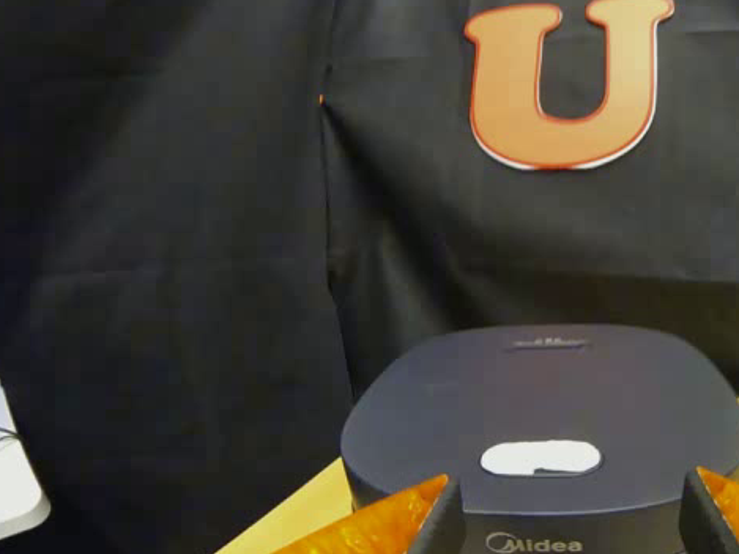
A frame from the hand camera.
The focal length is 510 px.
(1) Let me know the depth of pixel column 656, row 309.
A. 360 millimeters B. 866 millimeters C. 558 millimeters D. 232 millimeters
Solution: C
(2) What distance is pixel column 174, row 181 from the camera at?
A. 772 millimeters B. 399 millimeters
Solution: A
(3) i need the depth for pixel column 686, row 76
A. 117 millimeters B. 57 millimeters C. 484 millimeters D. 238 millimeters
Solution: C
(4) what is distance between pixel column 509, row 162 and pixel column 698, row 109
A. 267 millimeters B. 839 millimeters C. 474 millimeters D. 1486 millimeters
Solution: A
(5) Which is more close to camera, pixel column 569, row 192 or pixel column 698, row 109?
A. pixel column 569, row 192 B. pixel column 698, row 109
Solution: B
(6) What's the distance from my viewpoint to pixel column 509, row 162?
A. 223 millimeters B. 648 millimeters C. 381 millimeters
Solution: B
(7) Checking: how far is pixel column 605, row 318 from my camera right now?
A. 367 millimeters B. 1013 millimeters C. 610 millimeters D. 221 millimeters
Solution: C
